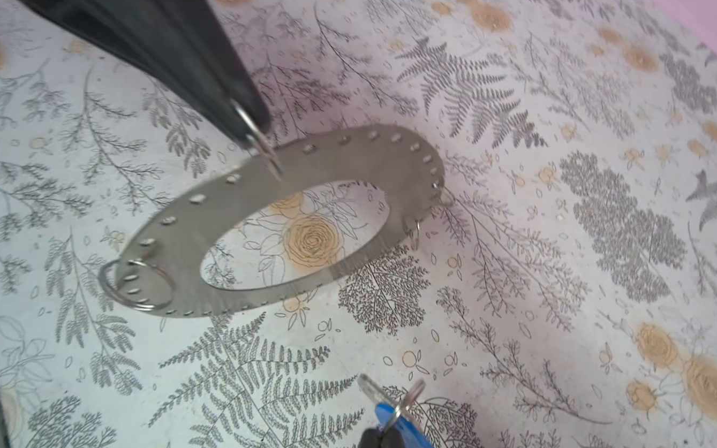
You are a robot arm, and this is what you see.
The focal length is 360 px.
I want to know how far the point at column 25, row 128 is from the camera. I need it in cm. ~27.5 cm
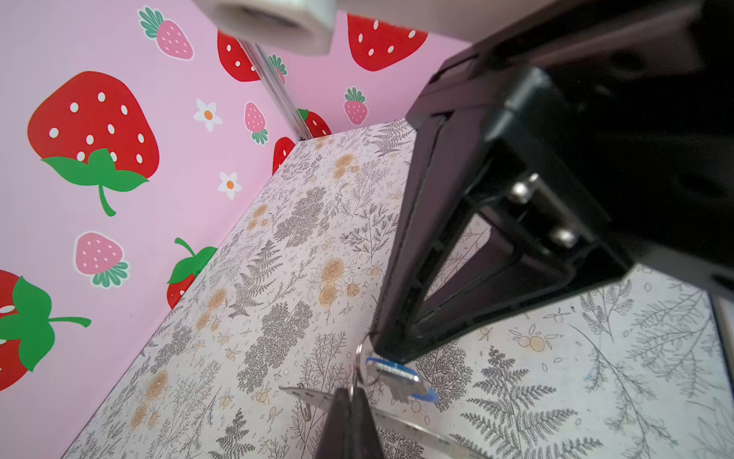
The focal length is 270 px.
I want to know how far the point at column 203, row 319 is from the camera. I need it in cm. ~45.3 cm
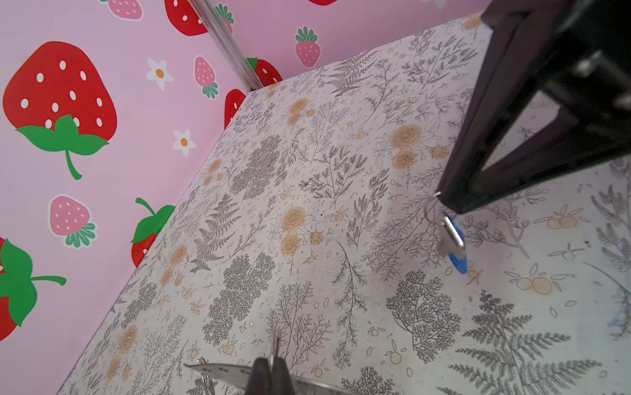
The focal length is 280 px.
I want to know how far the point at column 338, row 259 is from the camera. I need it in cm. ~33.2 cm
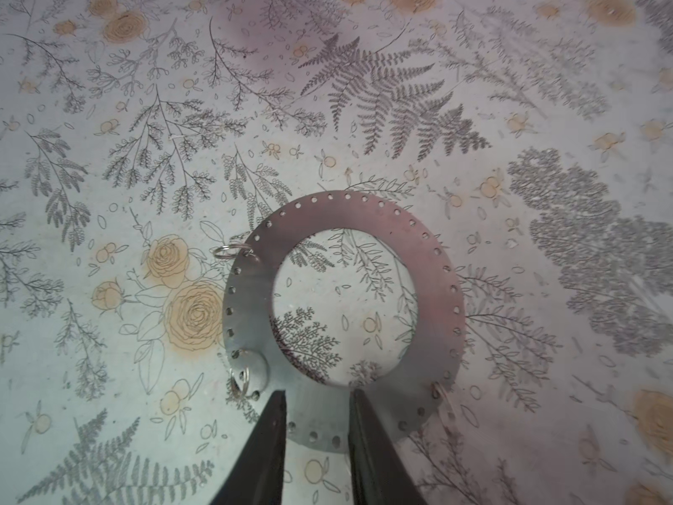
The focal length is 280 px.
I want to know how far the point at column 435, row 394 is from the camera. I need it in cm. ~15.4 cm
